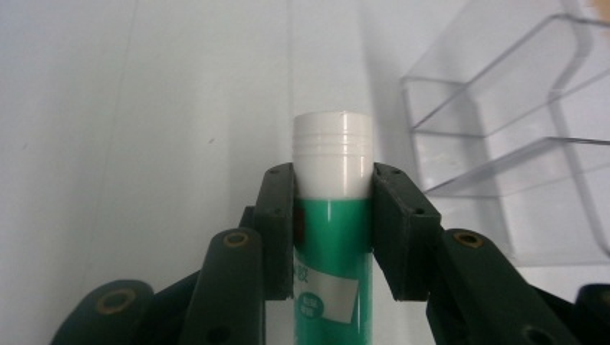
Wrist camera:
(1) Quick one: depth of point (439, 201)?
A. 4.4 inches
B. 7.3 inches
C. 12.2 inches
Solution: B
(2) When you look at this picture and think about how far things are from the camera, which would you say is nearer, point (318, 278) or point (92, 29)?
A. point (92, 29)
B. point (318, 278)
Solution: B
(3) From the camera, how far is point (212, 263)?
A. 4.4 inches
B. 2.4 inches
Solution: B
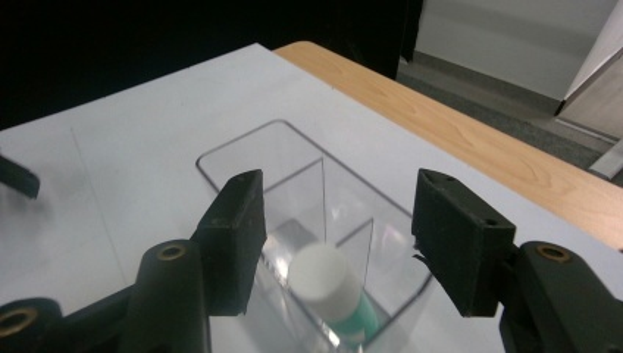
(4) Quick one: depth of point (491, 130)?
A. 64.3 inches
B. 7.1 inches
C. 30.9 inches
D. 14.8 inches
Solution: D
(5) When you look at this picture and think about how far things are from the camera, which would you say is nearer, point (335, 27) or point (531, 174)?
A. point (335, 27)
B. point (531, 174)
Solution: B
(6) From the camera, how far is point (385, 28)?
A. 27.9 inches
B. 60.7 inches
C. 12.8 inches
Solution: B
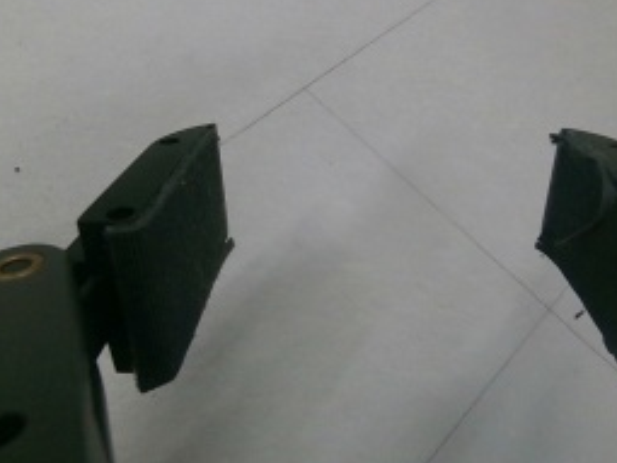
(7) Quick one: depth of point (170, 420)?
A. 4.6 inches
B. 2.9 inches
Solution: A
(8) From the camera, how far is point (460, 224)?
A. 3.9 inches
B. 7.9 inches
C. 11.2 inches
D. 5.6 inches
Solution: D
